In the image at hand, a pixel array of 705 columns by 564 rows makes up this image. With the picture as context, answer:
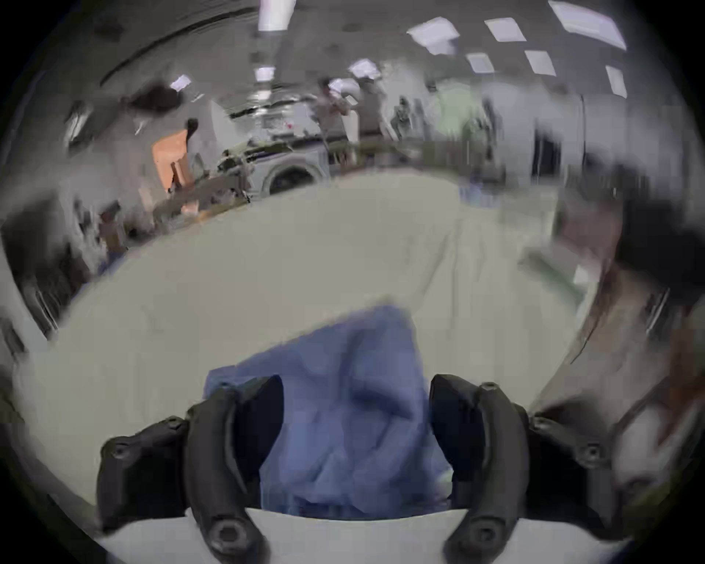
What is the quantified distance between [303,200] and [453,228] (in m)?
0.520

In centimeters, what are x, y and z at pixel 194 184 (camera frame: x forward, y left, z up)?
(107.0, 109.4, 67.9)

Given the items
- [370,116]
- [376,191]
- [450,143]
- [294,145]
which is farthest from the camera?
[450,143]

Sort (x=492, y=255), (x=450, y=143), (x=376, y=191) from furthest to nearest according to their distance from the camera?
(x=450, y=143) > (x=376, y=191) > (x=492, y=255)

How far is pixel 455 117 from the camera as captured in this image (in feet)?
11.334

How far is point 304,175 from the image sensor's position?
139.8 cm

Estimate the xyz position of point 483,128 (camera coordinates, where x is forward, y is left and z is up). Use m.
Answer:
(2.469, -2.231, 2.644)

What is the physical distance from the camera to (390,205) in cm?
57.8

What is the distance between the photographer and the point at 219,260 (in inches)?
16.04

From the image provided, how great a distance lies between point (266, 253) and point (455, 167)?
5.034m

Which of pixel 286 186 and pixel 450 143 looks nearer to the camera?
pixel 286 186

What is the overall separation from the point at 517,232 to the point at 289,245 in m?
0.564

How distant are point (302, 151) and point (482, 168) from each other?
3607 mm

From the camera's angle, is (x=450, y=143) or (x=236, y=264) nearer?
(x=236, y=264)

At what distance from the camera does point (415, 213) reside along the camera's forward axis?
1.693 feet

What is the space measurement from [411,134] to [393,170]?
3591mm

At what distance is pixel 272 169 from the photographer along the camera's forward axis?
1.252 meters

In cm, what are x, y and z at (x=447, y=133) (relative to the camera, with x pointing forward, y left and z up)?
(388.4, -227.8, 359.7)

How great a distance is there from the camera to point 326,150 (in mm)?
1362

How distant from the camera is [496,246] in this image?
14.69 inches

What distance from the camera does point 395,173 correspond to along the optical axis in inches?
39.46

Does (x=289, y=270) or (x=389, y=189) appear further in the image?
(x=389, y=189)

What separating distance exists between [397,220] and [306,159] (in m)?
1.191
